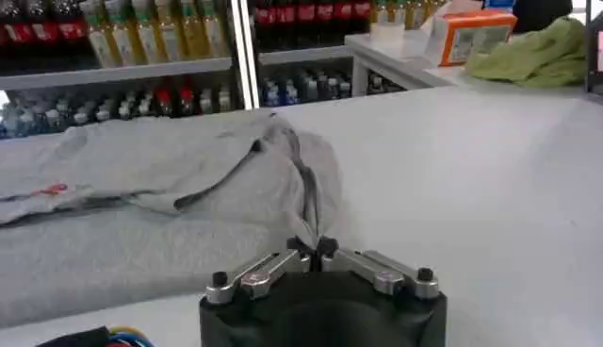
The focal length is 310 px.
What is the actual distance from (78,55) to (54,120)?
240mm

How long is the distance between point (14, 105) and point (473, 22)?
54.60 inches

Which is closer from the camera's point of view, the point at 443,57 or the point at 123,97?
the point at 443,57

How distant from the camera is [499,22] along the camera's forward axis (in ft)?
2.011

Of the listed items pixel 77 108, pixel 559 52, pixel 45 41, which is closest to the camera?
pixel 559 52

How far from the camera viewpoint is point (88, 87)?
1.078 meters

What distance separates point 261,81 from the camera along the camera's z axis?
1181 mm

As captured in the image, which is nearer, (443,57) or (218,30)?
(443,57)

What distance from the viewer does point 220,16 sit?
1.039m

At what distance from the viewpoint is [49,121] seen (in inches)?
42.09

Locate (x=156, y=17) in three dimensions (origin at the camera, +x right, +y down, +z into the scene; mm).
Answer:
(-488, -531, 1015)

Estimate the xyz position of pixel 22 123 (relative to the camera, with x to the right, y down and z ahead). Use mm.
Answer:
(-972, -193, 1060)

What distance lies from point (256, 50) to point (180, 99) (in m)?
0.356

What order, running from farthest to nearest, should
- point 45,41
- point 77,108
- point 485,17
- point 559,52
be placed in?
point 77,108 > point 45,41 > point 485,17 > point 559,52

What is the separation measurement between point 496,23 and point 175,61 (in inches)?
37.35

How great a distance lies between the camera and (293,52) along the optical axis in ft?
3.675

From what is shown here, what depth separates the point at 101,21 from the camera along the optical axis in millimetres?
979

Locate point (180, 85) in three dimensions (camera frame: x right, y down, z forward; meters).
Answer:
(-0.459, -0.345, 1.142)

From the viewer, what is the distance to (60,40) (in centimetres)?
96.3

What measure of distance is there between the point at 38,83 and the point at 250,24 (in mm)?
711

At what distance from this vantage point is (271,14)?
3.492 ft

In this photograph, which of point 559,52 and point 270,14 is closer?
point 559,52

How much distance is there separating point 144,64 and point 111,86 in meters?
0.154
